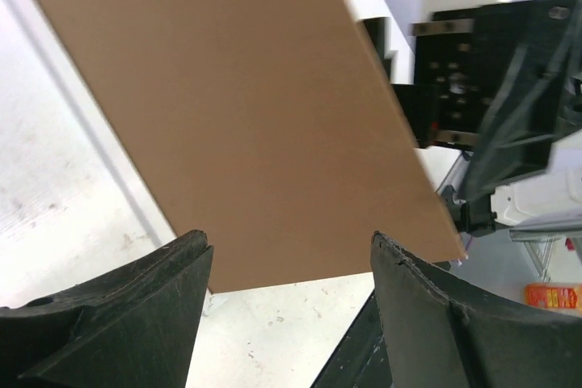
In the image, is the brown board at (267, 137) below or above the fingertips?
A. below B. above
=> B
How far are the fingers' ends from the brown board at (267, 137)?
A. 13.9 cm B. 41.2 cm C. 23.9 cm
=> A
